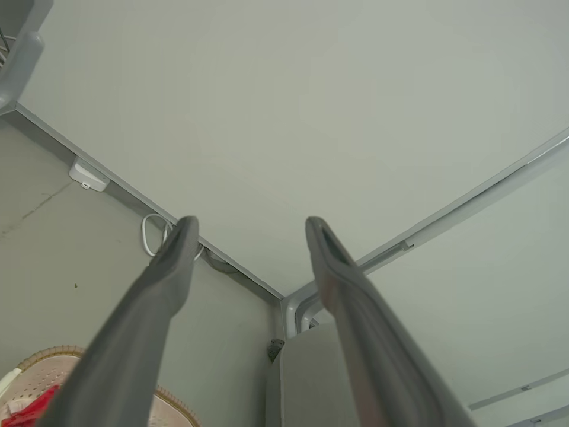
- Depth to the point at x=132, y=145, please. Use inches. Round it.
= 26
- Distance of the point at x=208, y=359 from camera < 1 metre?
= yes
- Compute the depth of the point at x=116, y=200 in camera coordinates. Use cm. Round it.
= 76
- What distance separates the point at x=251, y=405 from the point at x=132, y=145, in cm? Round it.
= 71
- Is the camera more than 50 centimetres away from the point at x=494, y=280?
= yes
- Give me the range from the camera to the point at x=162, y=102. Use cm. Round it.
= 62
